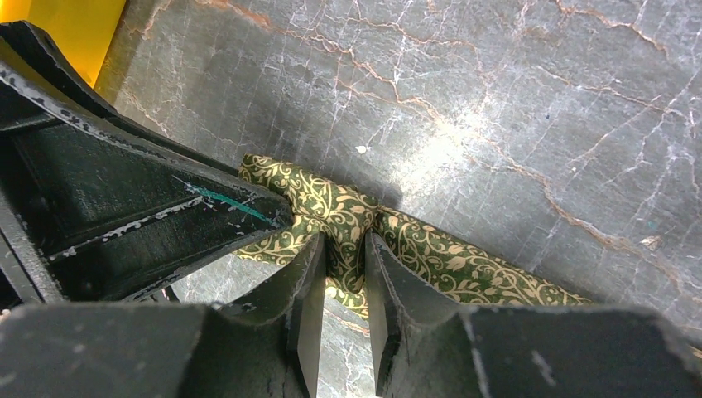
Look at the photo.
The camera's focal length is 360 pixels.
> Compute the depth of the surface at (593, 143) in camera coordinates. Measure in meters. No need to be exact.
The surface at (593, 143) sits about 0.12m away.
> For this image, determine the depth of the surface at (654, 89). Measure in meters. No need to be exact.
Roughly 0.11m from the viewpoint.
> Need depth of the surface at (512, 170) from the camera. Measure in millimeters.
The depth is 129mm.
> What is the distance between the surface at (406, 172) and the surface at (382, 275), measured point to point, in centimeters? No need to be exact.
My estimate is 6cm.
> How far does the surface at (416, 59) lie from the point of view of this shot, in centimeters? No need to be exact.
Its depth is about 14cm.
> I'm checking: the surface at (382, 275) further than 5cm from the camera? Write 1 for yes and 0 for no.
1
